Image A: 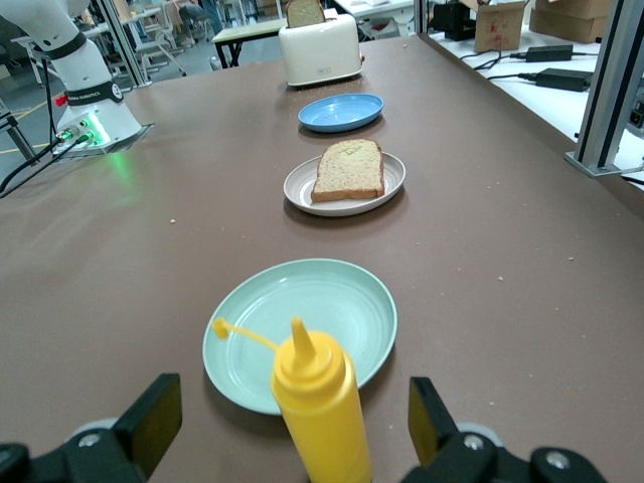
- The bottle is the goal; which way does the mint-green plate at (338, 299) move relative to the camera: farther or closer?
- closer
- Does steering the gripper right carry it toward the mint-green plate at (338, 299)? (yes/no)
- yes
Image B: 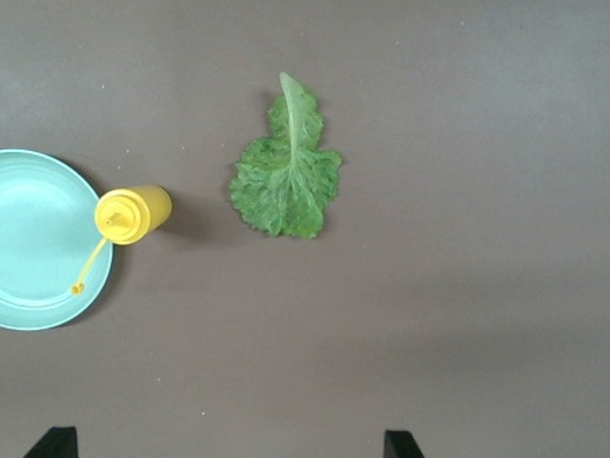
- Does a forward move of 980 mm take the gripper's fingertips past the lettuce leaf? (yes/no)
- yes
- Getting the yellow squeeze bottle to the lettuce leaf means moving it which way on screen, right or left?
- right
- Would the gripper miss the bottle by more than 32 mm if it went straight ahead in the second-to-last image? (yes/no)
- no
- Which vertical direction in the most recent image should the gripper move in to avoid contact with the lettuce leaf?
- down
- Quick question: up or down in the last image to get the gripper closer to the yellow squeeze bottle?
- up
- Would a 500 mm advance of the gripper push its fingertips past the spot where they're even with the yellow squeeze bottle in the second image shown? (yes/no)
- yes
